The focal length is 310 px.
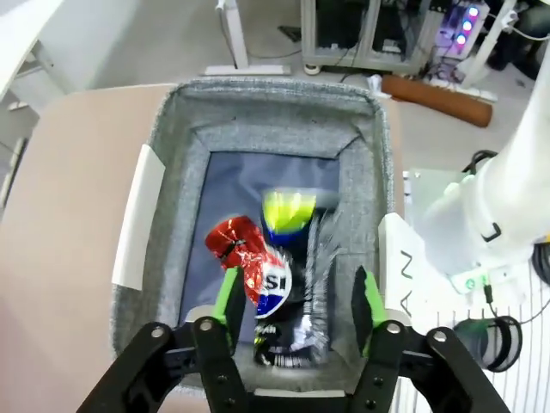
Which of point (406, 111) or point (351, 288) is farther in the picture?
point (406, 111)

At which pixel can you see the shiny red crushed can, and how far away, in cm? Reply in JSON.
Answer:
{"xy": [237, 247], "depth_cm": 29.2}

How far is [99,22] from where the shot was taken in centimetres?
154.5

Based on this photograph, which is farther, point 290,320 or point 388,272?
point 290,320

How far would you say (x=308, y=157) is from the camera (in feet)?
1.200

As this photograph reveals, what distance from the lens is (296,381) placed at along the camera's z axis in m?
0.255

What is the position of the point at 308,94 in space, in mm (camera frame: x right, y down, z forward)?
(34, -120, 303)

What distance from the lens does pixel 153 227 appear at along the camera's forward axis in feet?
0.955

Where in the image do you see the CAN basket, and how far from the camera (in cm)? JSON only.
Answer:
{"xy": [163, 138], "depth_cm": 29.2}

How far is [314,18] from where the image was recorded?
1181 millimetres

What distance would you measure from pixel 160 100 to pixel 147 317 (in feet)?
1.021

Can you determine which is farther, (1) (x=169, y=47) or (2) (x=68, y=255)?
(1) (x=169, y=47)

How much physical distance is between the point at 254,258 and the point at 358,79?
1.471 m

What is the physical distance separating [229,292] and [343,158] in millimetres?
272

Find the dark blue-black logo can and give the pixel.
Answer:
(288,298)

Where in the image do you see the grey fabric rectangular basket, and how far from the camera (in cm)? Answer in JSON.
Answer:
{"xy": [257, 107], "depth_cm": 33.1}

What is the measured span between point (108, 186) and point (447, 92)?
1.594 metres

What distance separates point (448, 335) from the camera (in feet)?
0.302

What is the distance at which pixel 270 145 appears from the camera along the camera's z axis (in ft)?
1.193

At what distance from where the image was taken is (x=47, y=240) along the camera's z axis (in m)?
0.356

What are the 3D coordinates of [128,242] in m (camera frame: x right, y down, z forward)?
(-0.122, 0.026, 0.240)
